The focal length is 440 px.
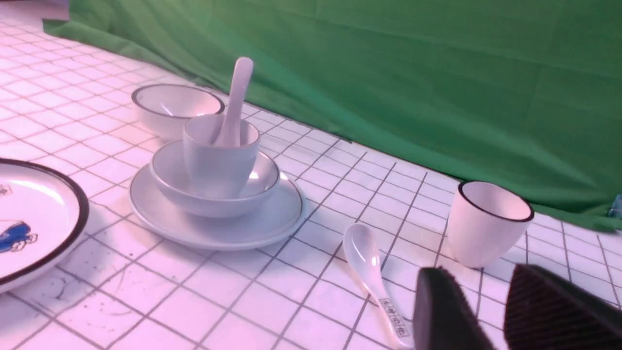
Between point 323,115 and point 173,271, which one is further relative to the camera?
point 323,115

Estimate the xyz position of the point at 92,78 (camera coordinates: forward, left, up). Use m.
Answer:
(0.699, 0.359, 0.164)

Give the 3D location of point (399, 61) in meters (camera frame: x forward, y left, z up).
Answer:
(0.646, -0.116, 0.179)

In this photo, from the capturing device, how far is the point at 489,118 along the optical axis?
2.055ft

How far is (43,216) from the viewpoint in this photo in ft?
1.30

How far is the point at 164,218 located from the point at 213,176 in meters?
0.06

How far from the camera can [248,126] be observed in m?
0.46

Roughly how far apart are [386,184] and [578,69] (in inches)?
11.08

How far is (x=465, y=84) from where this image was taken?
622 mm

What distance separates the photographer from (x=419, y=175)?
0.66m

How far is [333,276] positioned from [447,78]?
1.169ft

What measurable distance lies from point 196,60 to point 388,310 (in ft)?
1.90

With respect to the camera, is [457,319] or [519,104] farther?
[519,104]

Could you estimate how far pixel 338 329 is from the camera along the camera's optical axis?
1.207 feet

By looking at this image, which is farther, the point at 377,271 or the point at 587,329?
the point at 377,271

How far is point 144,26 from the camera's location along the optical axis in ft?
2.61

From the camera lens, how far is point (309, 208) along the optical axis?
1.692 ft

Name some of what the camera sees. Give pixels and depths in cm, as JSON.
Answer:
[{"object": "printed spoon", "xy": [369, 268], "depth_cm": 43.2}, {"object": "black-rimmed cup", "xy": [488, 223], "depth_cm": 43.4}]
